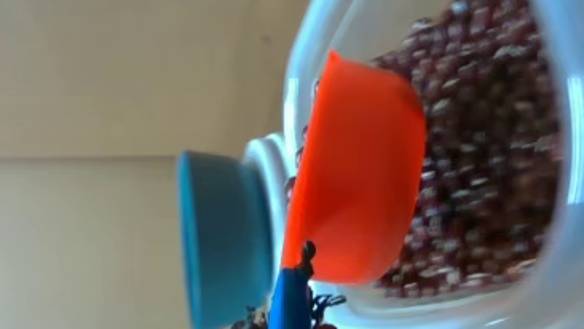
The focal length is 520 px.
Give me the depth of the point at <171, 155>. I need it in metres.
1.286 m or so.
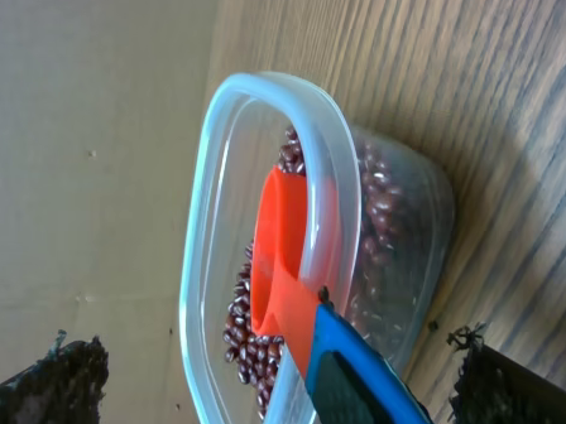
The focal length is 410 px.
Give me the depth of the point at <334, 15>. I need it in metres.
0.231 m or so.
